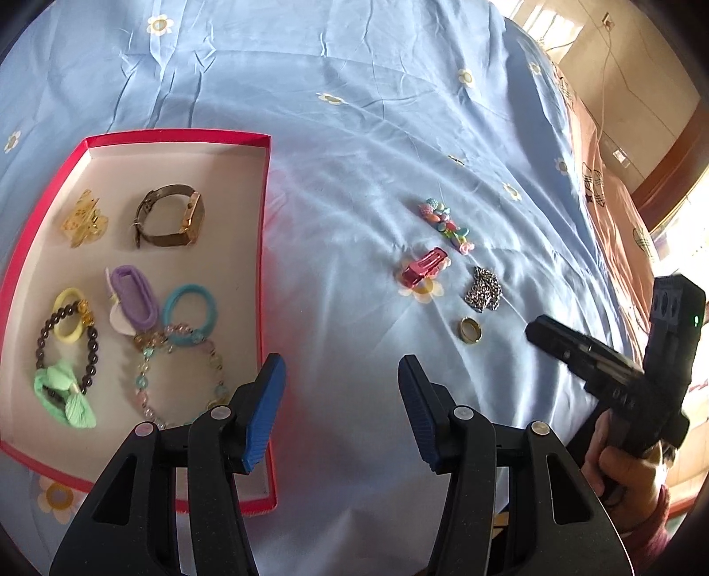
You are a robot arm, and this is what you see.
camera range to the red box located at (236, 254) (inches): 7.2
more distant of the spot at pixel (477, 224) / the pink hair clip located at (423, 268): spot at pixel (477, 224)
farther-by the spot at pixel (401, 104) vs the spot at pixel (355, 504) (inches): 10.5
